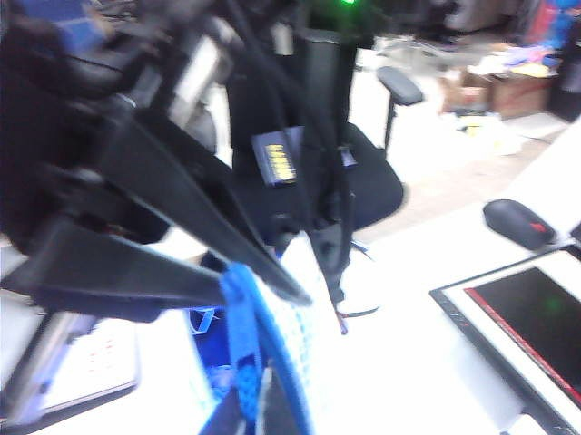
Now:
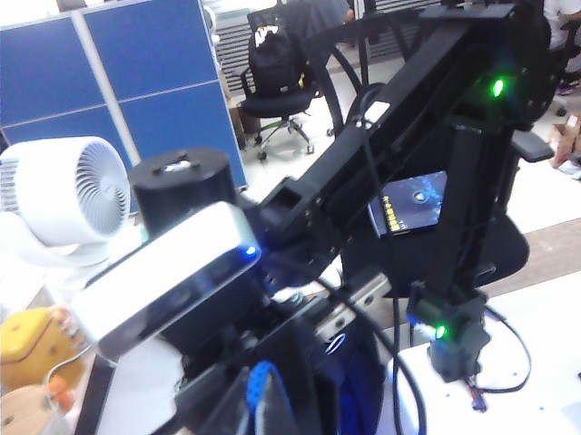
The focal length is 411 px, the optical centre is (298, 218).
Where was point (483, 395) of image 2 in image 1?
[345, 319]
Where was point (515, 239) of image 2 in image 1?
[391, 181]
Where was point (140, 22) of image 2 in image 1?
out of view
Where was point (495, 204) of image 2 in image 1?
[347, 126]
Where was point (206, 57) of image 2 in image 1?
out of view
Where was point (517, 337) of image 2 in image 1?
[380, 264]
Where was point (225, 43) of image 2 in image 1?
out of view
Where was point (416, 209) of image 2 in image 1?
hidden
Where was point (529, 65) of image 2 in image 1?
moved
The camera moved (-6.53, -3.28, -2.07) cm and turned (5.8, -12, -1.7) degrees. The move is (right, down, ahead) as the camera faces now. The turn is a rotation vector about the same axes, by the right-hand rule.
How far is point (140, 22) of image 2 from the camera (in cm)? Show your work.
Match in image 1: out of view, so can't triangulate
Estimated depth ≈ 168.7 cm
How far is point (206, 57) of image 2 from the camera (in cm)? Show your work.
Match in image 1: out of view, so can't triangulate
Estimated depth ≈ 180.6 cm
